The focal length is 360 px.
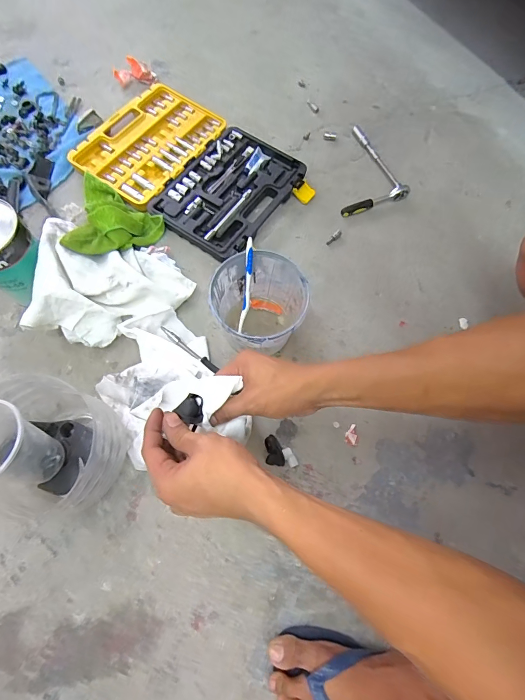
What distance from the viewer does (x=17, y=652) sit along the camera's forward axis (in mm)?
457

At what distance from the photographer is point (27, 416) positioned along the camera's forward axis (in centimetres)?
53.0

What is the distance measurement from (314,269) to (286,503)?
475mm

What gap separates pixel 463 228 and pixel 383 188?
0.177 m

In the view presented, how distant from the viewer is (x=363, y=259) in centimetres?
68.9

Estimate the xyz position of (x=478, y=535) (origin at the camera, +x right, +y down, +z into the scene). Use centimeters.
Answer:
(31.4, 26.9, 52.6)

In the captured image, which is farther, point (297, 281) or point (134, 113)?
point (134, 113)

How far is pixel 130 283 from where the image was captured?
57.6cm

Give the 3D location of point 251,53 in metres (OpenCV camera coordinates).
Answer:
(-0.026, -0.719, 0.878)

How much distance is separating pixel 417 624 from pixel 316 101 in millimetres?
944

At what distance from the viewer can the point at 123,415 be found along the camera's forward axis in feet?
1.778

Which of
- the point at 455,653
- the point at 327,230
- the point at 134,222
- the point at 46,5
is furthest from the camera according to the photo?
the point at 46,5

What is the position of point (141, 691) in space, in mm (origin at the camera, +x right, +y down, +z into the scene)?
(-150, 422, 448)

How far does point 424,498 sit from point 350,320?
30.3 cm

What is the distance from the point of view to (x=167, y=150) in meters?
0.728

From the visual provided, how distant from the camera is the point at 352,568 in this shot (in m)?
0.265

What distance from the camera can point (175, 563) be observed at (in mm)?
496

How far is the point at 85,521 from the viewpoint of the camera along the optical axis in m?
0.505

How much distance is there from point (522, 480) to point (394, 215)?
0.513 metres

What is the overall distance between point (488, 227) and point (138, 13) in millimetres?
979

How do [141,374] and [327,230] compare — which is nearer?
[141,374]

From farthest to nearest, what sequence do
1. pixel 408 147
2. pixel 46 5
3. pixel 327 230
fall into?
pixel 46 5 > pixel 408 147 > pixel 327 230

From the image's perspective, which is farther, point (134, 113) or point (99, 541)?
point (134, 113)
